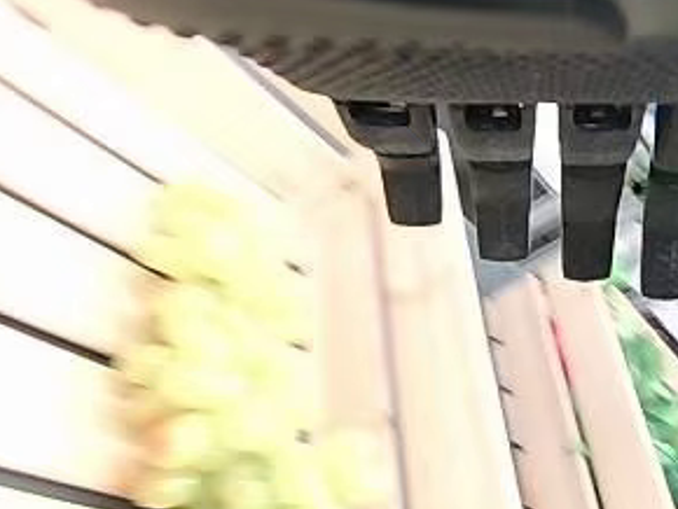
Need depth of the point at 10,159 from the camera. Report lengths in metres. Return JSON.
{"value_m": 0.396}

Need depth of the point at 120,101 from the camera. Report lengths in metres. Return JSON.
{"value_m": 0.468}

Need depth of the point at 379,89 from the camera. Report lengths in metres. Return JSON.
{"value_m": 0.082}

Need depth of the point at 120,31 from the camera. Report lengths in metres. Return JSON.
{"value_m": 0.446}

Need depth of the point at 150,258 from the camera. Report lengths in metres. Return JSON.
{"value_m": 0.405}

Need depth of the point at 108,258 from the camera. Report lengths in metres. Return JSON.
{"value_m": 0.399}

